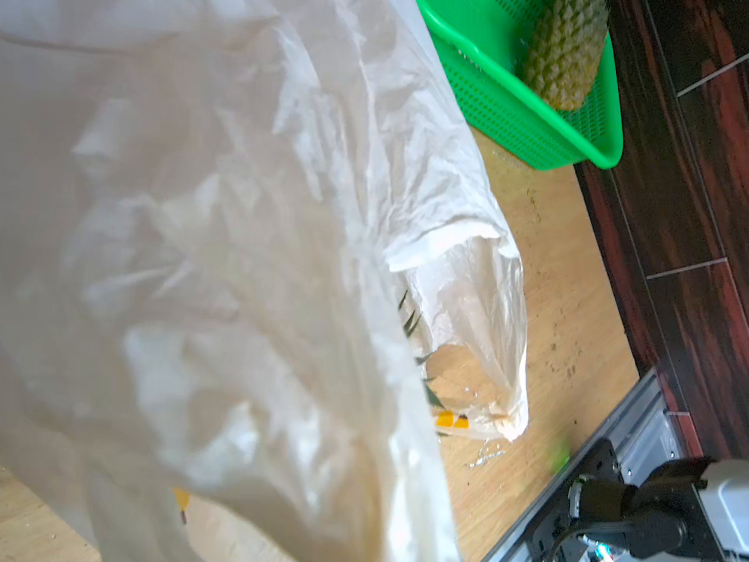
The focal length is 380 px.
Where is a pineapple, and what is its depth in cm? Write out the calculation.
Pixel: (572, 27)
Edges: (540, 18), (605, 38)
Apparent span = √((605 − 540)² + (38 − 18)²) = 68 px
Real span ≈ 8.2 cm
Depth = focal length × real span / apparent span = 380 × 8.2 / 68 = 45.8 cm
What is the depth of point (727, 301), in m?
0.554
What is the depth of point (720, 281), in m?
0.554
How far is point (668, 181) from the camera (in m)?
0.570
